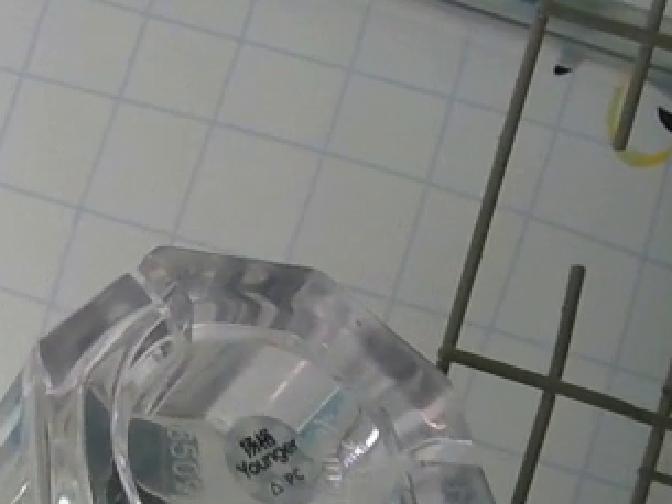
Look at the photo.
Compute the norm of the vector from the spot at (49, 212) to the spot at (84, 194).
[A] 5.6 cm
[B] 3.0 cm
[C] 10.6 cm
[B] 3.0 cm
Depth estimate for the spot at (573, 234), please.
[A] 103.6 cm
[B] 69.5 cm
[B] 69.5 cm
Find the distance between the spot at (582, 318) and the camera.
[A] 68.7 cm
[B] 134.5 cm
[A] 68.7 cm
